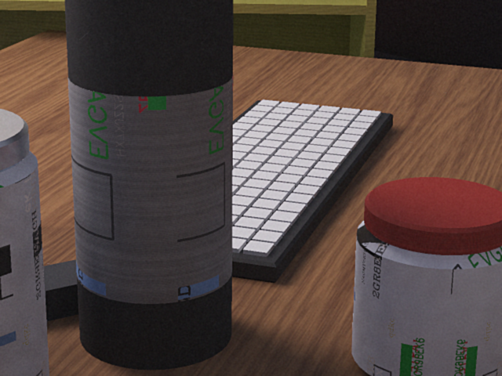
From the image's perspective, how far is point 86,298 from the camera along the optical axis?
0.654 meters

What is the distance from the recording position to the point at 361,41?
1.427 metres

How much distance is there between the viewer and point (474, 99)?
1.164 m

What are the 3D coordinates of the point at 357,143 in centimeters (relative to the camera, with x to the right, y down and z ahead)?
(8.8, -3.7, 98.3)

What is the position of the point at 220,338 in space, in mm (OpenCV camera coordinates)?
(-17, 84, 667)

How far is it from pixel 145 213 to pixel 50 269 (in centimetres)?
13.3

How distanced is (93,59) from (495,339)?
0.252m

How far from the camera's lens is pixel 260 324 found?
70.2 centimetres

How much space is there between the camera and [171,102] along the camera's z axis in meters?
0.599

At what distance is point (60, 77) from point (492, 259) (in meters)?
0.723

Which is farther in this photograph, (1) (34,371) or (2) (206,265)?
(2) (206,265)

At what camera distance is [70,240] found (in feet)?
2.692

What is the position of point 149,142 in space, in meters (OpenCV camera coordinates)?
(-0.052, -0.023, 0.604)

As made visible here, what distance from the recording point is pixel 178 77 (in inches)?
23.45

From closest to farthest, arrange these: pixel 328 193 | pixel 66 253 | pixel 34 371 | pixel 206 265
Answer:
pixel 34 371 < pixel 206 265 < pixel 66 253 < pixel 328 193

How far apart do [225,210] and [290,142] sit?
34.0 cm

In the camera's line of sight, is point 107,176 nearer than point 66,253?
Yes

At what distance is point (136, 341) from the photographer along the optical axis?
0.644m

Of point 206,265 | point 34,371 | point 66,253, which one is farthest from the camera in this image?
point 66,253

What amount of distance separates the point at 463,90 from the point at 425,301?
0.629 meters

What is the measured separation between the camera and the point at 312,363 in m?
0.657

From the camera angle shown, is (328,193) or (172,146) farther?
(328,193)

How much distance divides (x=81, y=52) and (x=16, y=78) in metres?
0.641
